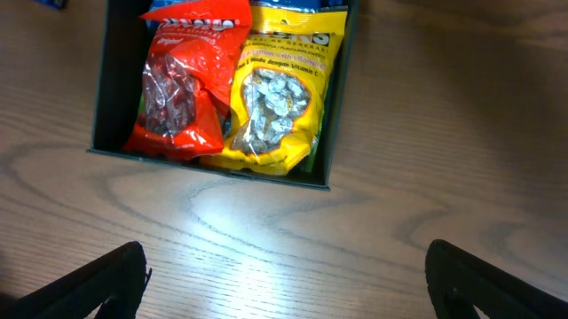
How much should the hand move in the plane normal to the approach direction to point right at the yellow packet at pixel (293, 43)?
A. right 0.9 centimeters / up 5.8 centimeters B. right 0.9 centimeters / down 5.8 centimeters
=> A
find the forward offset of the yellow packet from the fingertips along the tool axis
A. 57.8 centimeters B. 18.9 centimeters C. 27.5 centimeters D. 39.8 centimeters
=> B
